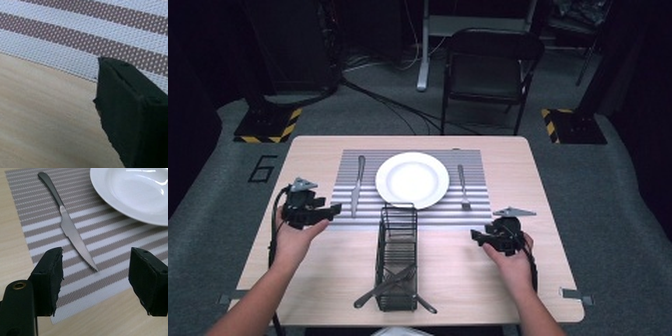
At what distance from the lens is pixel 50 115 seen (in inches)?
5.40

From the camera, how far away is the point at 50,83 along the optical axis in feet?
0.472

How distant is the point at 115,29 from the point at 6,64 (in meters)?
0.062

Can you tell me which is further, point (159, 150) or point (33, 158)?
point (33, 158)

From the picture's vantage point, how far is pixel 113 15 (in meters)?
0.159

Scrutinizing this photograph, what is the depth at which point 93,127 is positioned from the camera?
0.135m

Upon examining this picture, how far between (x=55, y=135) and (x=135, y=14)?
0.260ft

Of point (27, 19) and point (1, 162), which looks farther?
point (27, 19)

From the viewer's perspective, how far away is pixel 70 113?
5.42 inches

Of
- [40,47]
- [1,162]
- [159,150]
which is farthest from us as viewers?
[40,47]

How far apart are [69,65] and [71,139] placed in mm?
38

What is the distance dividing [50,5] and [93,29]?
0.031 m

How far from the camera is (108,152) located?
13.1cm

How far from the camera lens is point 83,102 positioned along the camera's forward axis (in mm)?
140

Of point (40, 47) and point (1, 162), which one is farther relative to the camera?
point (40, 47)

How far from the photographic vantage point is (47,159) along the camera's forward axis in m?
0.129

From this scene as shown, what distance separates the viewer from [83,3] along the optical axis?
16.3 cm

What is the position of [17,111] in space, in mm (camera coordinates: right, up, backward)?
(-33, -14, -138)

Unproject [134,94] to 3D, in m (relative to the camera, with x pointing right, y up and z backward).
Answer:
(0.013, -0.003, -0.078)

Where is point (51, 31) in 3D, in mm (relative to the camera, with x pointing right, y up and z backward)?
(-18, 30, -156)

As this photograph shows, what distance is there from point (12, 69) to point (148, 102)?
9.1cm

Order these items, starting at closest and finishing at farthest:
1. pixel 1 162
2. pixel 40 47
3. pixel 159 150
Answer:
pixel 159 150
pixel 1 162
pixel 40 47

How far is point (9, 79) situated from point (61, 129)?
3.8 cm
